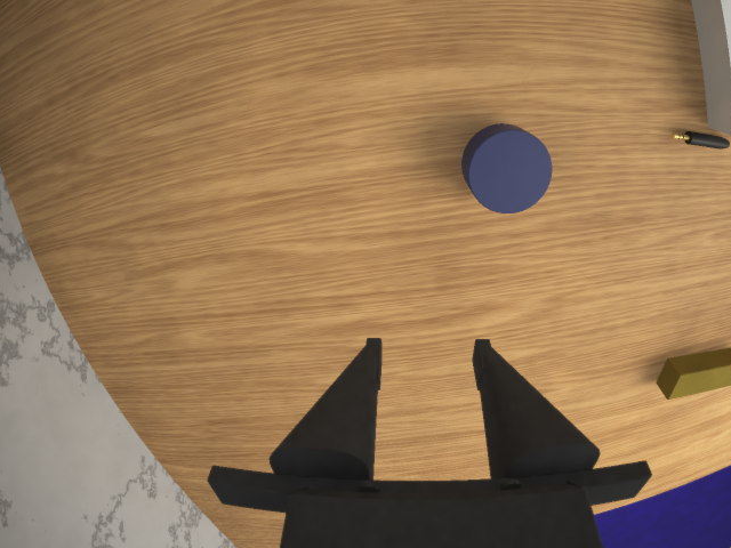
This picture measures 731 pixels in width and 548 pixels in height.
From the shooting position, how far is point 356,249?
260mm

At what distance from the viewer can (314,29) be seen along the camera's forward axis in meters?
0.196

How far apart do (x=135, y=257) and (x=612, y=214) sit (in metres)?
0.331

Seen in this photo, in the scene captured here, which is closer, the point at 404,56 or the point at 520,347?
the point at 404,56

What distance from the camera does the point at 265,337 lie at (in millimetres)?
298

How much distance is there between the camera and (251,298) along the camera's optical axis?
0.923 feet

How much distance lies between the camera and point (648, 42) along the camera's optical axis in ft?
0.597

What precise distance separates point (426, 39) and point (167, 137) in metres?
0.162

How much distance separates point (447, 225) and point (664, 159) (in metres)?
0.157

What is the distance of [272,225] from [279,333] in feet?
0.276

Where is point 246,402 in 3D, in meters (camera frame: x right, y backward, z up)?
(-0.103, -0.334, -0.108)

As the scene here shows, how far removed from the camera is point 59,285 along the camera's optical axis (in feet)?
0.931

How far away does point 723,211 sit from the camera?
9.10 inches

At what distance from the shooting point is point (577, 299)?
0.898 ft

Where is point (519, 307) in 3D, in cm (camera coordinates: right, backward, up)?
(10.8, -27.8, -2.4)
